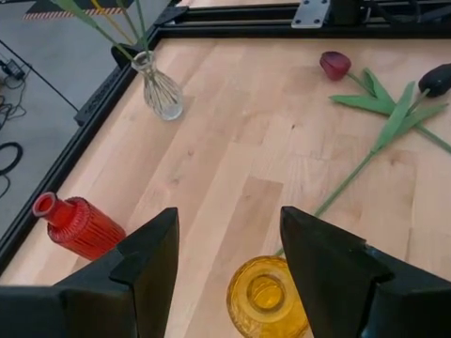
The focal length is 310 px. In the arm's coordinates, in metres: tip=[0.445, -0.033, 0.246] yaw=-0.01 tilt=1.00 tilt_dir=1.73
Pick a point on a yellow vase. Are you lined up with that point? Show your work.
Yellow vase: at (266, 298)
Spot straight below the gripper: (264, 312)
Offset right in the image ≈ 0.003 m
Offset up in the image ≈ 0.010 m
Image right, in the arm's axes = (cos(yaw), sin(yaw)) = (cos(-0.01), sin(-0.01)) = (1.000, -0.010)
Image up, in the arm's axes = (-sin(yaw), cos(yaw)) = (0.010, 1.000)
Move = offset right × image right + offset up × image up = 0.003 × (1.000, -0.010) + 0.010 × (0.010, 1.000) = (0.003, 0.010) m
Target = tip + move = (0.445, -0.033) + (0.003, 0.010) = (0.448, -0.023) m
Length of the move = √(0.003² + 0.010²) = 0.010 m
Lined up (within 0.02 m)? 0.010 < 0.02, so yes
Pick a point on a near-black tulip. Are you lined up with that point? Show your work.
Near-black tulip: at (440, 77)
Spot straight below the gripper: (264, 312)
Offset right in the image ≈ 0.240 m
Offset up in the image ≈ 0.260 m
Image right, in the arm's axes = (cos(yaw), sin(yaw)) = (cos(-0.01), sin(-0.01)) = (1.000, -0.010)
Image up, in the arm's axes = (-sin(yaw), cos(yaw)) = (0.010, 1.000)
Move = offset right × image right + offset up × image up = 0.240 × (1.000, -0.010) + 0.260 × (0.010, 1.000) = (0.243, 0.258) m
Target = tip + move = (0.445, -0.033) + (0.243, 0.258) = (0.688, 0.225) m
Length of the move = √(0.243² + 0.258²) = 0.354 m
Lined up (within 0.02 m)? 0.354 ≥ 0.02, so no
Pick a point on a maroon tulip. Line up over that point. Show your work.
Maroon tulip: at (335, 65)
Spot straight below the gripper: (264, 312)
Offset right in the image ≈ 0.138 m
Offset up in the image ≈ 0.330 m
Image right, in the arm's axes = (cos(yaw), sin(yaw)) = (cos(-0.01), sin(-0.01)) = (1.000, -0.010)
Image up, in the arm's axes = (-sin(yaw), cos(yaw)) = (0.010, 1.000)
Move = offset right × image right + offset up × image up = 0.138 × (1.000, -0.010) + 0.330 × (0.010, 1.000) = (0.141, 0.329) m
Target = tip + move = (0.445, -0.033) + (0.141, 0.329) = (0.586, 0.296) m
Length of the move = √(0.141² + 0.329²) = 0.358 m
Lined up already (within 0.02 m)? 0.358 ≥ 0.02, so no
